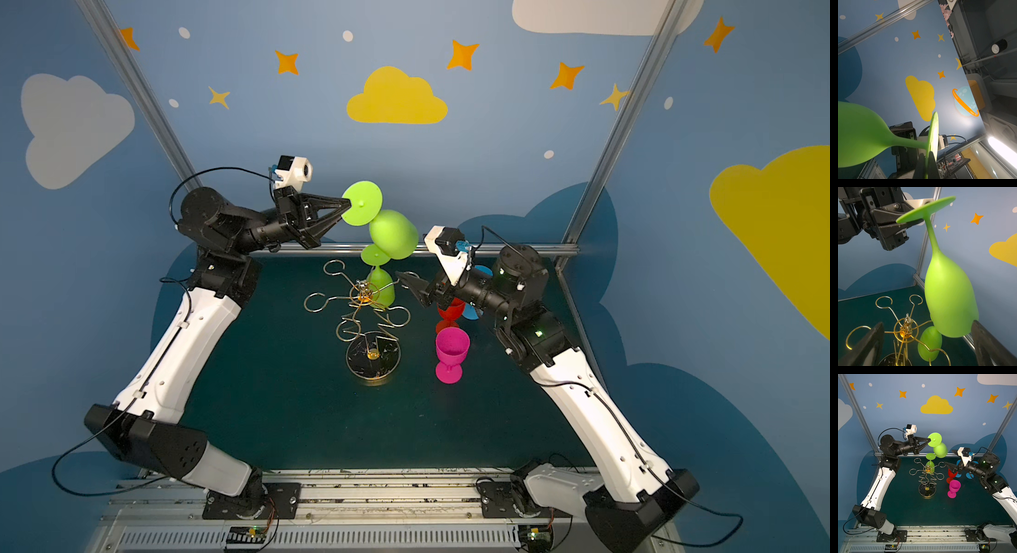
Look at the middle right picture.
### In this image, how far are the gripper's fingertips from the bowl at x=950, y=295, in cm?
5.1 centimeters.

